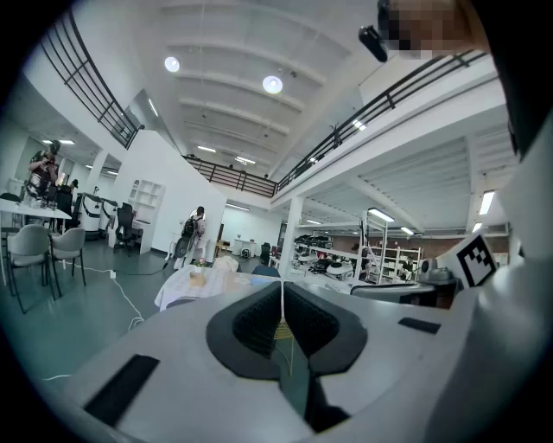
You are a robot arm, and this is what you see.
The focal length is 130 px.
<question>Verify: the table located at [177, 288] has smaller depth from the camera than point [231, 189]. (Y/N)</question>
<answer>Y.</answer>
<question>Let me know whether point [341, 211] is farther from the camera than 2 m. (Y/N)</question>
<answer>Y.</answer>
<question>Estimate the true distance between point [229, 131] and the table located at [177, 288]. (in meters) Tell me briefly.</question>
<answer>I get 7.45 m.</answer>
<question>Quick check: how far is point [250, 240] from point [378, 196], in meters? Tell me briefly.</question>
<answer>Approximately 5.20 m.</answer>
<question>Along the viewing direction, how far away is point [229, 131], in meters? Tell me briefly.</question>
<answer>Somewhere near 5.78 m.</answer>
